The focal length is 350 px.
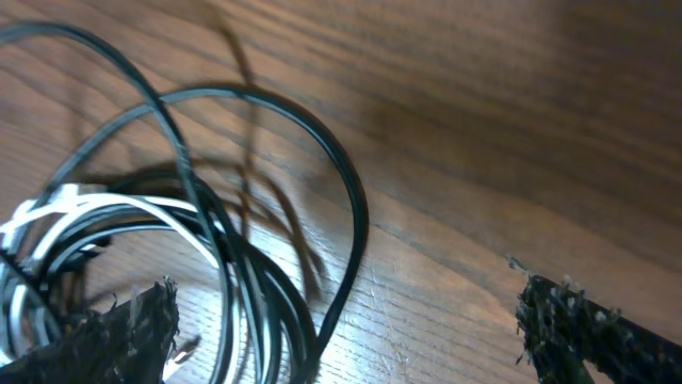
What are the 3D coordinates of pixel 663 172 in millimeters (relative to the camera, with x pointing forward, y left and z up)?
(129, -123, 7)

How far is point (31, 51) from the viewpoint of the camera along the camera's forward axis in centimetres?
16.5

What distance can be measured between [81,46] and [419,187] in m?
0.168

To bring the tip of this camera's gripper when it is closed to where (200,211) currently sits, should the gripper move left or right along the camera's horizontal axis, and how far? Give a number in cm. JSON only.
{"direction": "left", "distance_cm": 5.4}

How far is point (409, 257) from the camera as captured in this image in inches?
5.79

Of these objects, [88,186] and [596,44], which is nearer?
[596,44]

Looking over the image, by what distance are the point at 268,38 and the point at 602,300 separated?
17.4cm

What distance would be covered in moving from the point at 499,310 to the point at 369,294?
54 millimetres

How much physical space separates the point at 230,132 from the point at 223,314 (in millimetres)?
82

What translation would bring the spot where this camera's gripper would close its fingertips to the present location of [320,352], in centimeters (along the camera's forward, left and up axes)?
(6.2, 0.8, -3.9)

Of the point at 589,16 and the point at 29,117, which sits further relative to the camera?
the point at 29,117

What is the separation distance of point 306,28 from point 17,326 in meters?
0.200

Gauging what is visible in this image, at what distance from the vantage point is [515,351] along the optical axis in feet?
0.472

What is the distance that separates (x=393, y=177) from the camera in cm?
14.5

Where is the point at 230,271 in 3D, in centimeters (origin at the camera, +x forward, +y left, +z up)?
(15.2, 4.7, -3.6)

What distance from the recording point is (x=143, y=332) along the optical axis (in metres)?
0.082

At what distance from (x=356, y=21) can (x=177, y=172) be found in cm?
10.3

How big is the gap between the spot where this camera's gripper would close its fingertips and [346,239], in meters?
0.057

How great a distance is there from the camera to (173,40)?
0.503 feet

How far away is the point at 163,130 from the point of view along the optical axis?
158 millimetres

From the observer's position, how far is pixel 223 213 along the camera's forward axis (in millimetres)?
147

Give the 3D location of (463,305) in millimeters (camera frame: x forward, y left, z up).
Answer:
(146, -53, -49)

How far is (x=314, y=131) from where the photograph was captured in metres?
0.147

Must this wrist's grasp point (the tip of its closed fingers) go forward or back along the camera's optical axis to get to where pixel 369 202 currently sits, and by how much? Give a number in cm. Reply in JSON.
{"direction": "forward", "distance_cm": 5.2}
